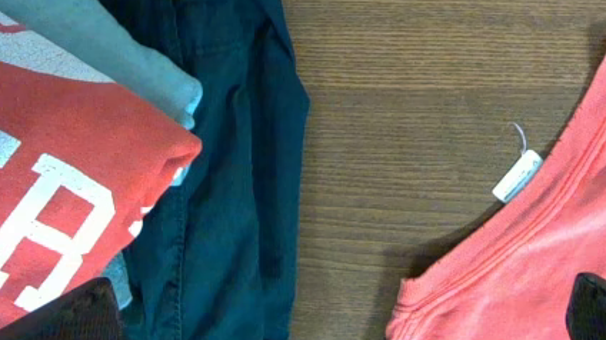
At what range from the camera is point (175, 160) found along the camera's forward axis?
0.651ft

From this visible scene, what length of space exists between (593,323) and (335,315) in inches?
7.76

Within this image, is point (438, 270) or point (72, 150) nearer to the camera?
point (72, 150)

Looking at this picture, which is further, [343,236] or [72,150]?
[343,236]

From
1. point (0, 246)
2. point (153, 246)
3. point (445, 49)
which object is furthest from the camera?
point (445, 49)

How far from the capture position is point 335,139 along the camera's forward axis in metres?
0.27

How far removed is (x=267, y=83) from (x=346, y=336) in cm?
14.9

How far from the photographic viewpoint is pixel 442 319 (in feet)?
0.84

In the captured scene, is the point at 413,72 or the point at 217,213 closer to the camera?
the point at 217,213

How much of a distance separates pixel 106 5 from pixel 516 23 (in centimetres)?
22.7

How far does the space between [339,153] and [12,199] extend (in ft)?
0.52

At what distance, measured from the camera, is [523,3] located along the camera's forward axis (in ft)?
0.83

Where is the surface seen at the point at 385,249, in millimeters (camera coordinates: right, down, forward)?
(47, 45, 265)

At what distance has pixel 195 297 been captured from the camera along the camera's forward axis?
24.0 cm

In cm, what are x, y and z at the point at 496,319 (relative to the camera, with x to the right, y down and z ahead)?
(10.7, 8.2, 25.2)

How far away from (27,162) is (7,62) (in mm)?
38

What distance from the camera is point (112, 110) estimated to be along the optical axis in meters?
0.19

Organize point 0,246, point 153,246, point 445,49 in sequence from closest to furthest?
point 0,246 → point 153,246 → point 445,49

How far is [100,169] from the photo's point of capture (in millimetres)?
184

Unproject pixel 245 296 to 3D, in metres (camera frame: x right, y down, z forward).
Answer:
(-0.028, 0.063, 0.242)

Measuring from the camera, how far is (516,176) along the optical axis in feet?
0.83

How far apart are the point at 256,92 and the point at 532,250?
0.18m

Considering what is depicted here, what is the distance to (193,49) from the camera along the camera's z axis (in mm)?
237
